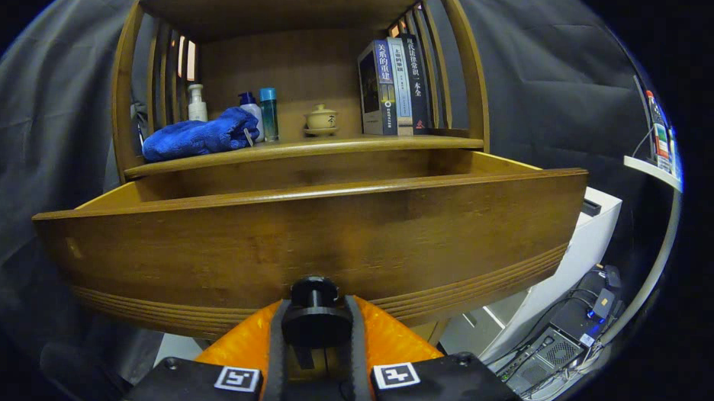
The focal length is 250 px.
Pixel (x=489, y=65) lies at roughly 94.2 centimetres from the camera.
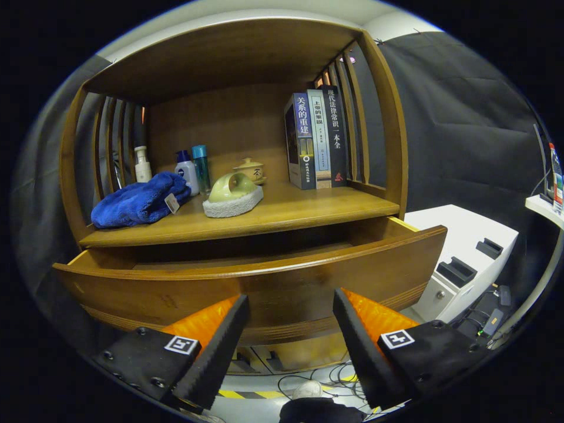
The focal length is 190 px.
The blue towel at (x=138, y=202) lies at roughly 24.4 centimetres from the camera.
